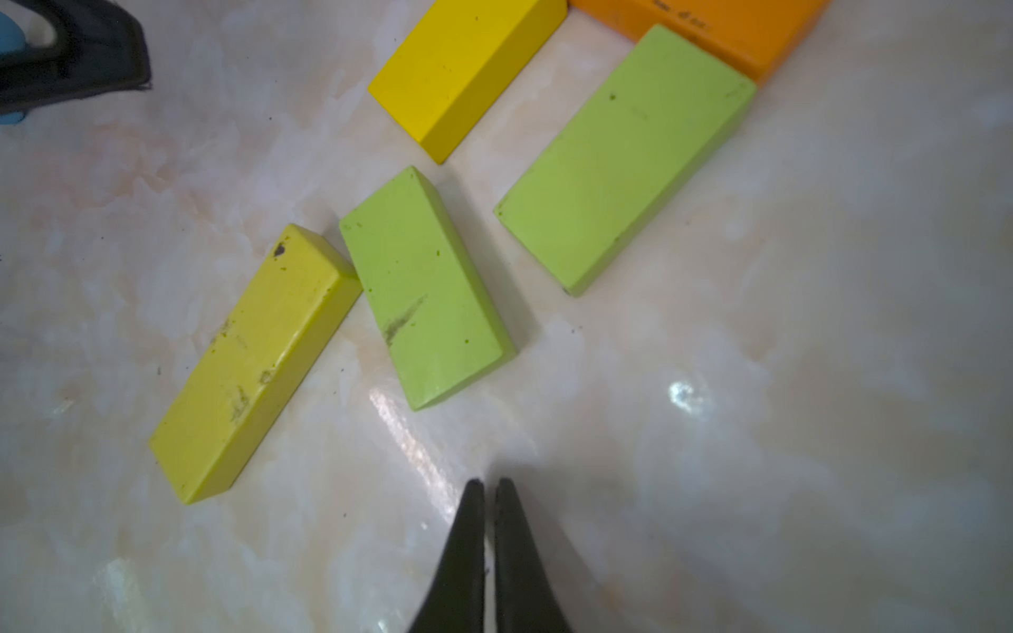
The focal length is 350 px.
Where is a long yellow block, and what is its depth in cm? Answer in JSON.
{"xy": [304, 288], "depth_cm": 11.2}
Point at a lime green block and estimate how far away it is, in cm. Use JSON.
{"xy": [666, 108], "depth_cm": 8.5}
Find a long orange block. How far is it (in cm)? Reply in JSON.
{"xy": [747, 31], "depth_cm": 8.2}
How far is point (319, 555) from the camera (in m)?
0.113
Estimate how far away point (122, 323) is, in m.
0.158
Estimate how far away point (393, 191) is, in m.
0.102
